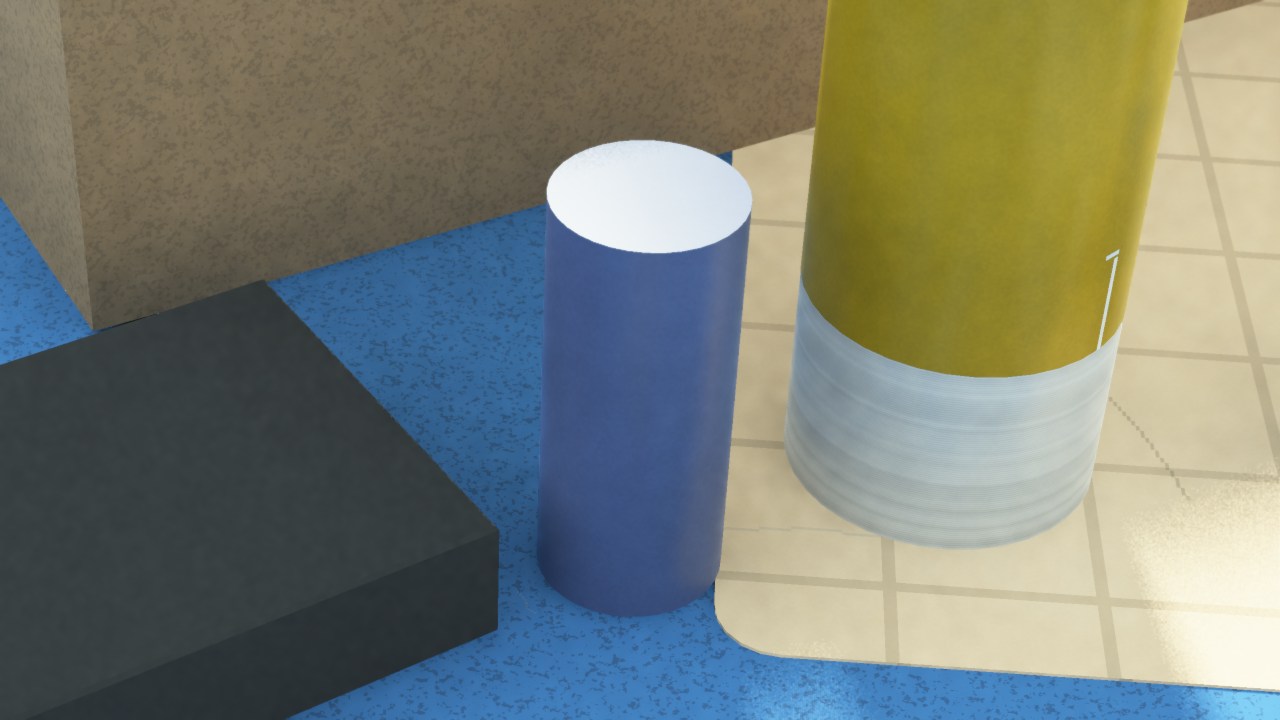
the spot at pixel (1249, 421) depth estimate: 495 millimetres.
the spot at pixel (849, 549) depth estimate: 458 millimetres.
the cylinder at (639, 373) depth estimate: 408 millimetres.
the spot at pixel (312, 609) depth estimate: 406 millimetres.
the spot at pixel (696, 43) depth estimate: 543 millimetres.
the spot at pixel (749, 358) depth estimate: 504 millimetres.
